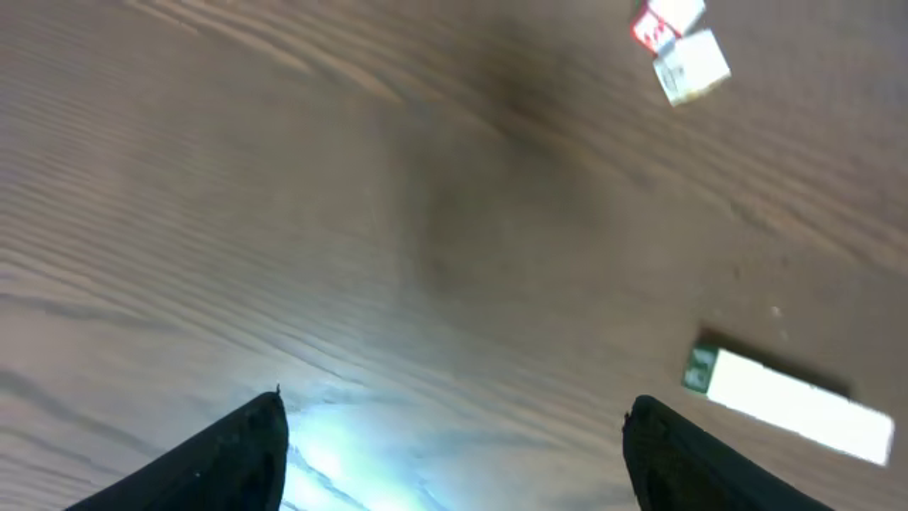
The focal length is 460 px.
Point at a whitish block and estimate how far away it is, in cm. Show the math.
Location: (691, 66)
Endpoints: (678, 40), (703, 93)
Size in pixels = sqrt((703 - 678)**2 + (93 - 40)**2) = 59 px
True size ~ 3.8 cm
Depth = focal length * true size / size in pixels = 460 * 3.8 / 59 = 29.6 cm
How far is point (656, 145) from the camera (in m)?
0.322
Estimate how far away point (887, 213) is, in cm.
33.4
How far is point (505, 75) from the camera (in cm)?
31.7
